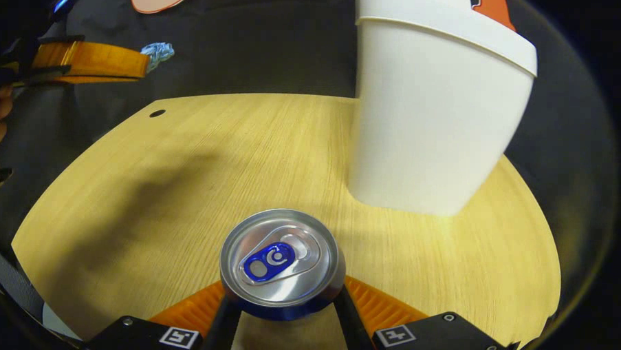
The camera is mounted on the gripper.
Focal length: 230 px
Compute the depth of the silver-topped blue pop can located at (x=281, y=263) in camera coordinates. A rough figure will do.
9 centimeters
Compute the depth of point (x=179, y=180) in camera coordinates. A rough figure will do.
28 centimeters
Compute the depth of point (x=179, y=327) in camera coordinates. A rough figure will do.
6 centimeters
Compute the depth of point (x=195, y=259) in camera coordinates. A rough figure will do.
19 centimeters
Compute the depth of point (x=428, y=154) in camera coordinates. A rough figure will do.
20 centimeters
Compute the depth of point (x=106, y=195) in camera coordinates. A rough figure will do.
25 centimeters
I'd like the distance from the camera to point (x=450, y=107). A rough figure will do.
16 centimeters
